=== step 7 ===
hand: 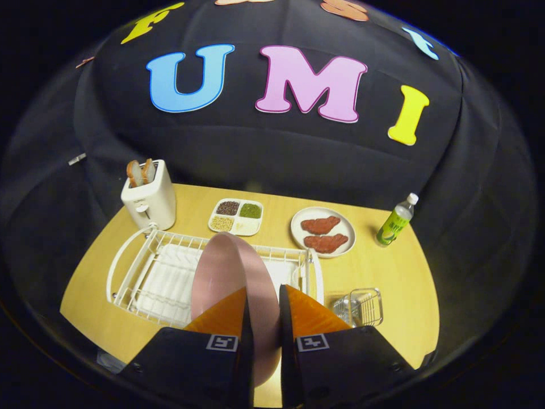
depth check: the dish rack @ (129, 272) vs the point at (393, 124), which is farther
The point at (393, 124).
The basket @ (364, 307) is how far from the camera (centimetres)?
31.9 centimeters.
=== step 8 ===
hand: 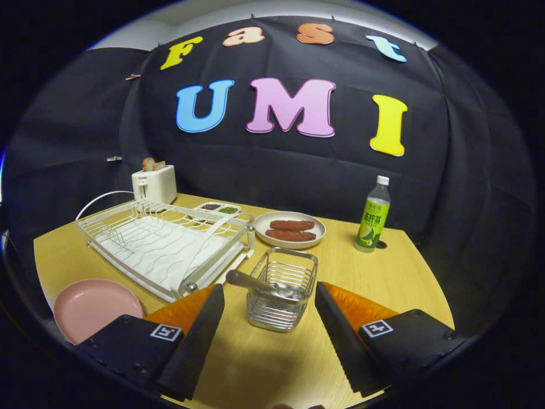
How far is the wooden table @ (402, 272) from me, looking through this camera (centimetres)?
31.5 centimeters.
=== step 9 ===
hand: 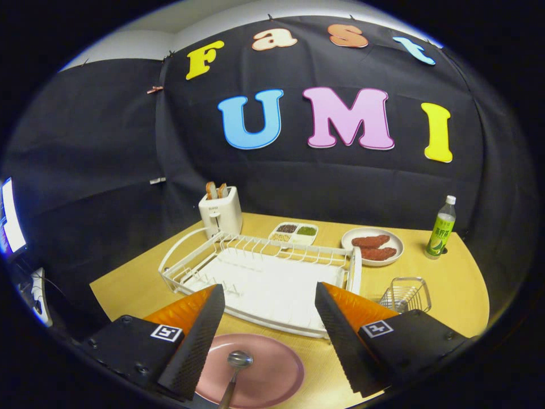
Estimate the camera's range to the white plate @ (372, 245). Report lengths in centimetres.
49.9 centimeters.
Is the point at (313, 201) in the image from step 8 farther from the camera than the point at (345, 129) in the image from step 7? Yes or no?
Yes.
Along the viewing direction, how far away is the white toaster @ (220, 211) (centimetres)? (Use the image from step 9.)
57.8 centimeters.
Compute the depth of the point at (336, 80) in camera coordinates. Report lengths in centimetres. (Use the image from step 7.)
44.3 centimeters.
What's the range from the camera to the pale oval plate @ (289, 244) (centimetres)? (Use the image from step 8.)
42.3 centimeters.
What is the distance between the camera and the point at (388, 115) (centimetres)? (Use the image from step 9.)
54.9 centimeters.
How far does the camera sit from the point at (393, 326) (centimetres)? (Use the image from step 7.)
27.7 centimeters.
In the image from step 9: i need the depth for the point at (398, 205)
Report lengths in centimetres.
66.1 centimeters.
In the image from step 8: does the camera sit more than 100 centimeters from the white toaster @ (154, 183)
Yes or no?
No.
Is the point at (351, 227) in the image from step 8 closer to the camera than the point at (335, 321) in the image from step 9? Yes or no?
No.
